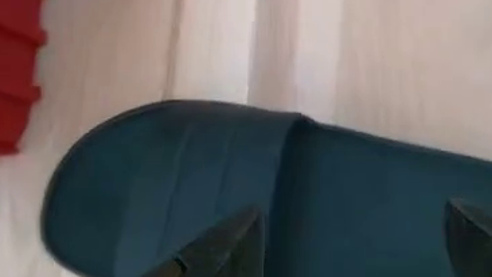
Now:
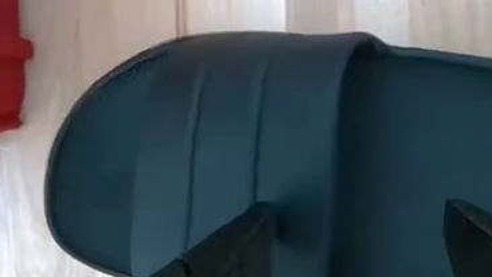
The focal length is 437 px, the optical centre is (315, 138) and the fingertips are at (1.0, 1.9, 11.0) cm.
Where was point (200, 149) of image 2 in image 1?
[183, 182]
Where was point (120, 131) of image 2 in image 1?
[112, 163]
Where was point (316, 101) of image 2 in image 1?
[265, 153]
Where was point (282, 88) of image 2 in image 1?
[244, 142]
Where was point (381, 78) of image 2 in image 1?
[312, 143]
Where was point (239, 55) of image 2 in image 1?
[219, 117]
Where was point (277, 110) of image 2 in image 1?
[239, 157]
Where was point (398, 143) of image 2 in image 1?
[318, 189]
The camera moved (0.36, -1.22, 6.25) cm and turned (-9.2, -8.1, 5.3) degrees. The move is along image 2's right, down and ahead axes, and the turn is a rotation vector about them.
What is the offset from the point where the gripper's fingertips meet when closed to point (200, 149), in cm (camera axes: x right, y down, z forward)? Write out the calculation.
Match in image 1: (183, 182)
Lens distortion: small
Corrected for the turn = (183, 182) rotated by (9.2, 8.1, -5.3) degrees = (250, 120)
Disparity in x = 250 - 200 = 50 px
Pixels from centre = 250 - 315 = -65 px
Depth = (focal length * move right - pixels from centre * move ahead) / disparity = (437 * 0.36 - (-65) * 6.25) / 50 = (157.32 - (-406.25)) / 50 = 563.57 / 50 = 11.3 cm
Right of the camera = (x - centre x) * depth / focal length = (200 - 315) * 11.3 / 437 = -3.0 cm
Down from the camera = (y - centre y) * depth / focal length = (149 - 138) * 11.3 / 437 = 0.3 cm
From the fingertips = (right, down, depth) - fingertips = (-3.0, 0.3, 11.3) - (1.0, 1.9, 11.0) = (-4.0, -1.6, 0.3) cm
Between the fingers? maybe
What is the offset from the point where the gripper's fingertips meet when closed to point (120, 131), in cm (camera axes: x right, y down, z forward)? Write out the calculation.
Match in image 1: (112, 163)
Lens distortion: small
Corrected for the turn = (112, 163) rotated by (9.2, 8.1, -5.3) degrees = (183, 108)
Disparity in x = 183 - 120 = 63 px
Pixels from centre = 183 - 315 = -132 px
Depth = (focal length * move right - pixels from centre * move ahead) / disparity = (437 * 0.36 - (-132) * 6.25) / 63 = (157.32 - (-825)) / 63 = 982.32 / 63 = 15.6 cm
Right of the camera = (x - centre x) * depth / focal length = (120 - 315) * 15.6 / 437 = -7.0 cm
Down from the camera = (y - centre y) * depth / focal length = (131 - 138) * 15.6 / 437 = -0.2 cm
From the fingertips = (right, down, depth) - fingertips = (-7.0, -0.2, 15.6) - (1.0, 1.9, 11.0) = (-8.0, -2.1, 4.6) cm
Between the fingers? no
